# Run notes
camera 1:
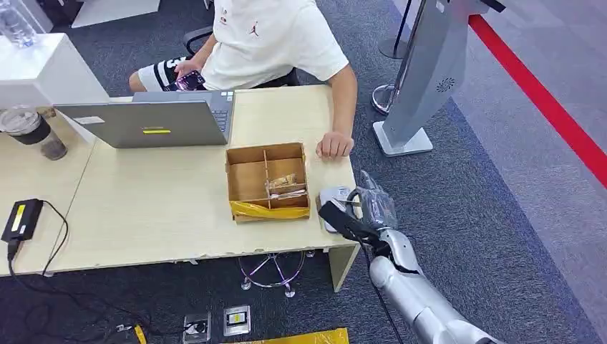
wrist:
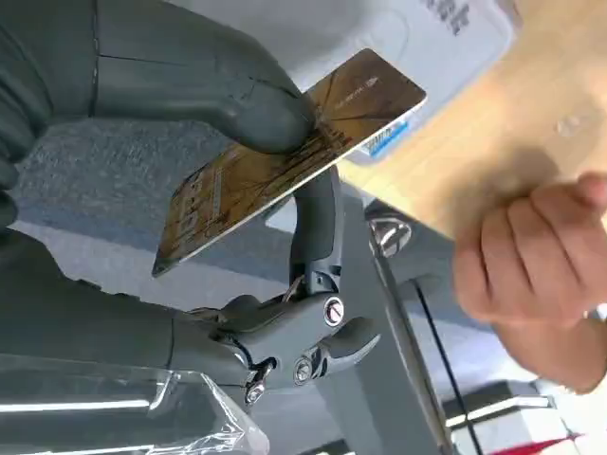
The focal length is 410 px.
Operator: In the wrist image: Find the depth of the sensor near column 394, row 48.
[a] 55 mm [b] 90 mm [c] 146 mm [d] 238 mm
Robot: [c]
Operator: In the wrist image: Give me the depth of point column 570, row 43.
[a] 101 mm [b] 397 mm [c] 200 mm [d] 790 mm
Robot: [c]
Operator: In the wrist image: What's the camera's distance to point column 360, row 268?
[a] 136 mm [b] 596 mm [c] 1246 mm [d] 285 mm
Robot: [c]
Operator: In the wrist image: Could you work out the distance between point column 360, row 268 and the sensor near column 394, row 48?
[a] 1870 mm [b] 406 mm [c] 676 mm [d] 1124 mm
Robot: [d]
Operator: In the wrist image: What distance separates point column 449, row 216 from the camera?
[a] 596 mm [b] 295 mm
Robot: [b]
